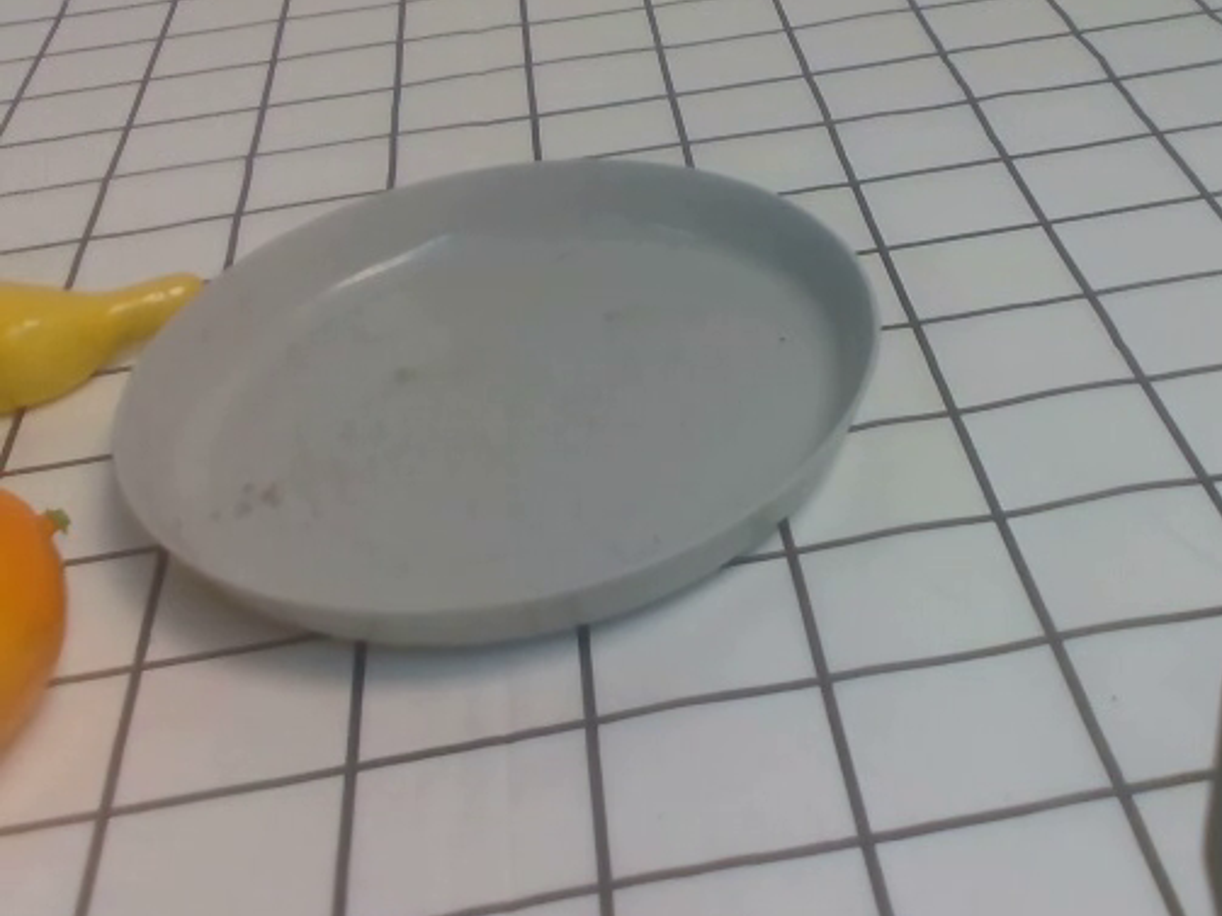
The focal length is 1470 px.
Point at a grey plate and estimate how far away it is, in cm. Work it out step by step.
Location: (494, 402)
Opposite edges: (119, 480), (876, 328)
Size in the image = sqrt((876 - 119)^2 + (480 - 328)^2) = 772 px
Real size: about 19.3 cm
Distance = focal length * real size / size in the image = 1470 * 19.3 / 772 = 36.8 cm
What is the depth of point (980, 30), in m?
0.581
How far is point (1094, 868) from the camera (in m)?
0.277
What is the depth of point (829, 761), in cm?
30.1
